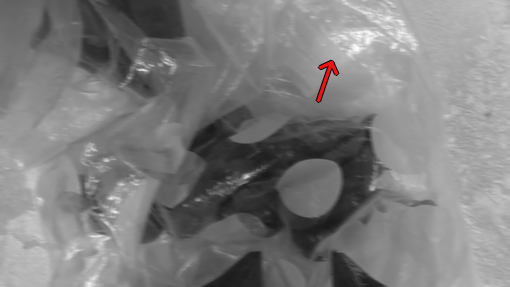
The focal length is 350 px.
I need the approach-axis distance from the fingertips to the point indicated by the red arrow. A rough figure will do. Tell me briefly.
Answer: 63 millimetres ahead.
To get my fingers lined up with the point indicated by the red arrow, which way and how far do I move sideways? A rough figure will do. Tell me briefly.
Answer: Probably 17 millimetres right.
